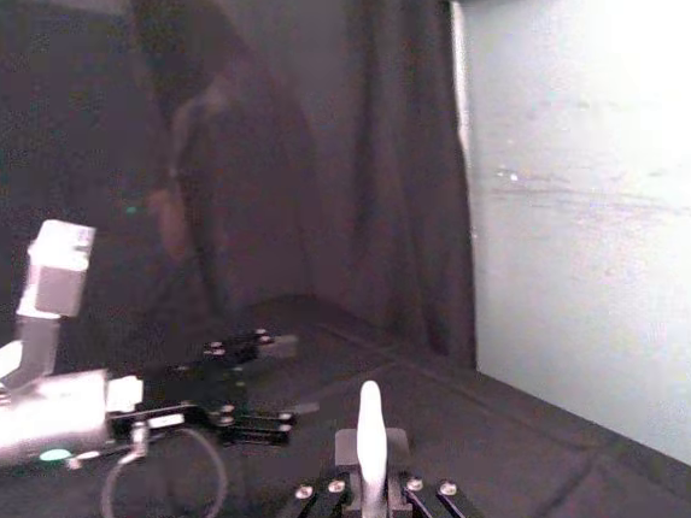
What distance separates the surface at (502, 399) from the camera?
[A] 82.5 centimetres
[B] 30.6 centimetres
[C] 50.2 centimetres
[C] 50.2 centimetres
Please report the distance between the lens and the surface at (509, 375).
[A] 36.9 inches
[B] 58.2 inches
[A] 36.9 inches
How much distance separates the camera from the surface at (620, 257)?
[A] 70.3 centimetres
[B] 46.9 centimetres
[A] 70.3 centimetres
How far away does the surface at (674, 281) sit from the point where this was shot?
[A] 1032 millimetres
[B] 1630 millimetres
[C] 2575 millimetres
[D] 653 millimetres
[D] 653 millimetres
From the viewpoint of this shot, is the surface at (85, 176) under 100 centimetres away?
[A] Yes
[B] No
[A] Yes
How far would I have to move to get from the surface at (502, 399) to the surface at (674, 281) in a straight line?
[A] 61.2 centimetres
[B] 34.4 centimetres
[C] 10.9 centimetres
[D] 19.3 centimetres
[B] 34.4 centimetres
